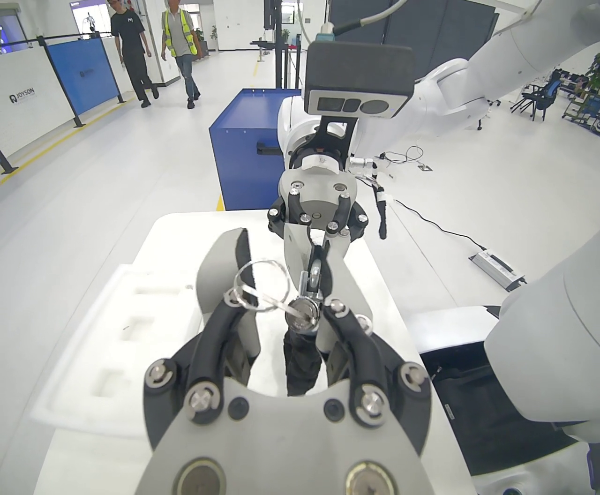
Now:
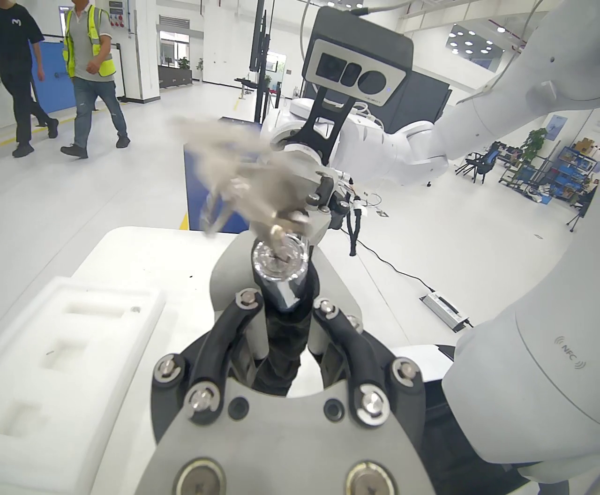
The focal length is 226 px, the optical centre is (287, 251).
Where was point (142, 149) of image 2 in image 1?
[172, 134]
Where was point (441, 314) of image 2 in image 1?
[493, 273]
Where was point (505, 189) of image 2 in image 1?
[570, 125]
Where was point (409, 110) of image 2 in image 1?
[450, 43]
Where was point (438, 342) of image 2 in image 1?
[487, 303]
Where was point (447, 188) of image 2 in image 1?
[500, 130]
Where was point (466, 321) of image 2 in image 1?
[521, 280]
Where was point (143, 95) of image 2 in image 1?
[164, 78]
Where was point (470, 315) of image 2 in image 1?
[526, 273]
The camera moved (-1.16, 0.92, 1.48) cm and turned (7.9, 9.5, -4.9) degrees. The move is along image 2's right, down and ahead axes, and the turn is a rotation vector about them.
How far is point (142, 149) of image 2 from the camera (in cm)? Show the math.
In image 1: (172, 134)
Lens distortion: small
With the camera's turn undone = (172, 134) rotated by (-7.9, -9.5, 4.9) degrees = (140, 151)
Disparity in x = 140 - 142 = -2 px, too small to triangulate
Depth ≈ 275.5 cm
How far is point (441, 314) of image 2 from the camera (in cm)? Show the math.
In image 1: (493, 273)
Lens distortion: too large to triangulate
Depth ≈ 141.3 cm
